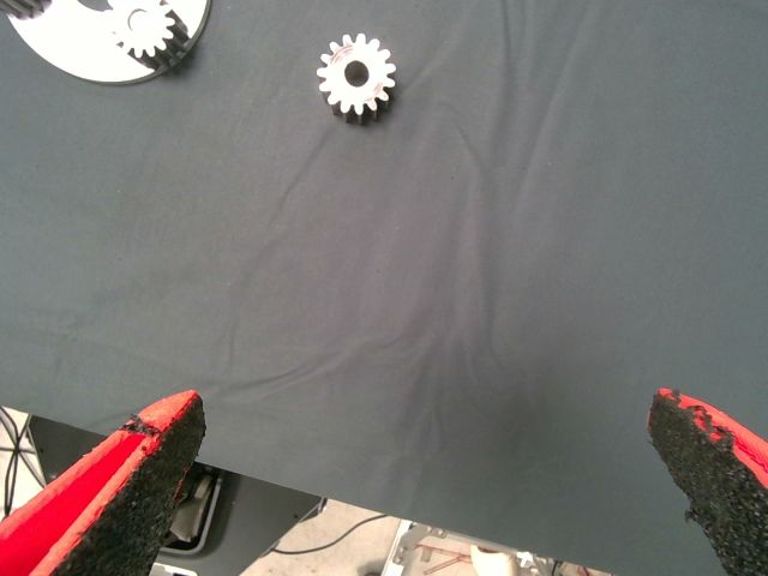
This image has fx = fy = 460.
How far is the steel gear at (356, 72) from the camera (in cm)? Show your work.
Physical span: about 5.1 cm
Endpoints: (341, 113), (370, 39)
Span in pixels = sqrt((370 - 341)^2 + (113 - 39)^2) = 79 px
Distance from the camera = focal length * physical span / span in pixels = 460 * 5.1 / 79 = 29.7 cm
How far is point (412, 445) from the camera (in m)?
0.371
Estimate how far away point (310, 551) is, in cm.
126.4
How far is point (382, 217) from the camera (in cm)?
34.6
